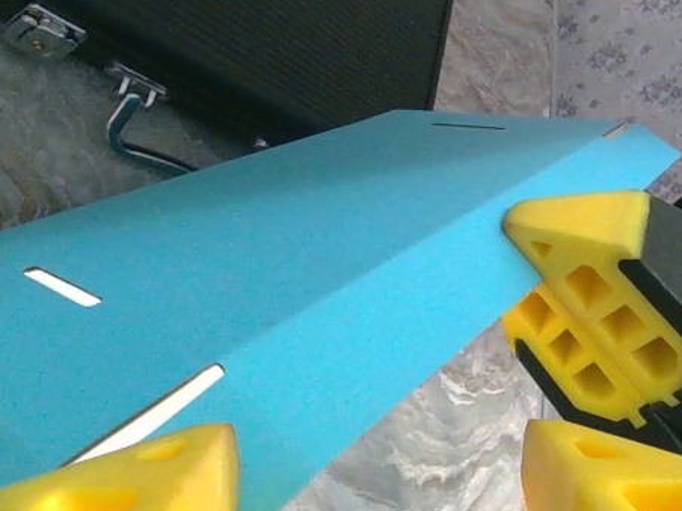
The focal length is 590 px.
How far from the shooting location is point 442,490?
0.542 metres

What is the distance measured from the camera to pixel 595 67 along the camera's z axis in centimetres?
75.0

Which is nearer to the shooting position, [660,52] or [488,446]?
[488,446]

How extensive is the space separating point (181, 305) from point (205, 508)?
6.3cm

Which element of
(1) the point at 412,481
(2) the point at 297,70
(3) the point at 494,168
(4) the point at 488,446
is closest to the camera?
(3) the point at 494,168

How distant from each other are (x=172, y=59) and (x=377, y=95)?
143 millimetres

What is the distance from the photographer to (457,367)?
0.557 meters

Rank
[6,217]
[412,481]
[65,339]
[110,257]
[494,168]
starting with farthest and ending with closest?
[412,481] → [6,217] → [494,168] → [110,257] → [65,339]

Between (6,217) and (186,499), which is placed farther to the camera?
(6,217)

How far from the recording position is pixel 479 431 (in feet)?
1.913

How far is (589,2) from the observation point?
76.5 cm

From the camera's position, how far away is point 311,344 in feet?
0.400

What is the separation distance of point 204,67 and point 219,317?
0.685 ft

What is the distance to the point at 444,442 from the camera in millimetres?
544

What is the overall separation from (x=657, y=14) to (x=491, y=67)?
0.274m

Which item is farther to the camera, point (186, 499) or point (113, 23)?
point (113, 23)

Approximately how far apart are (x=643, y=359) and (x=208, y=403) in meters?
0.109

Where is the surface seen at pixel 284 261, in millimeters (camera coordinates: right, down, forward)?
(-14, 1, 152)

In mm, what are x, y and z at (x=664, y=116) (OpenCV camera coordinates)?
(388, -166, 682)

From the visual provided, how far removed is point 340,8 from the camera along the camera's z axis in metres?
0.364

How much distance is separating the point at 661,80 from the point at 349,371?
2.382 ft

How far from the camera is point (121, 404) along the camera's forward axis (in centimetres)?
10.7

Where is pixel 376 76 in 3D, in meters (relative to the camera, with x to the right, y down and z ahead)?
(0.024, -0.119, 0.387)
